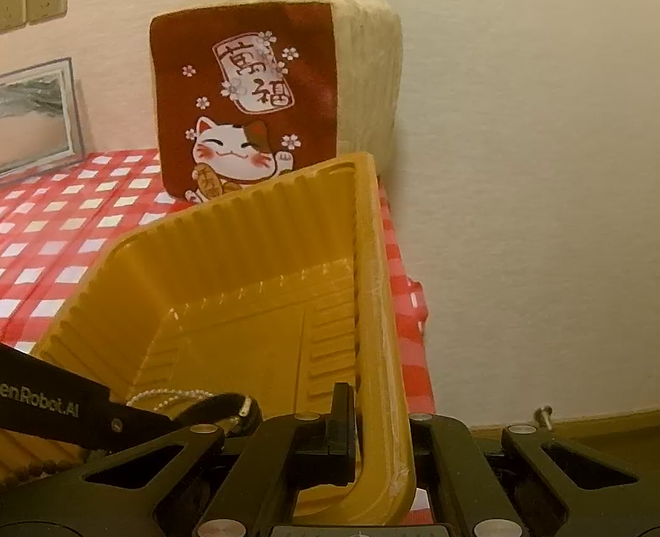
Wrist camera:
As for the point at (397, 190) and the point at (179, 367), the farther away is the point at (397, 190).
Of the point at (575, 130) and the point at (155, 357), nearest the camera position is the point at (155, 357).
Of the two, the point at (511, 300) and the point at (436, 21), the farther is the point at (511, 300).
From the lens, the point at (34, 200) is about 545 millimeters away.
The straight-line distance between the point at (397, 190) and the point at (436, 21) is 274 millimeters.
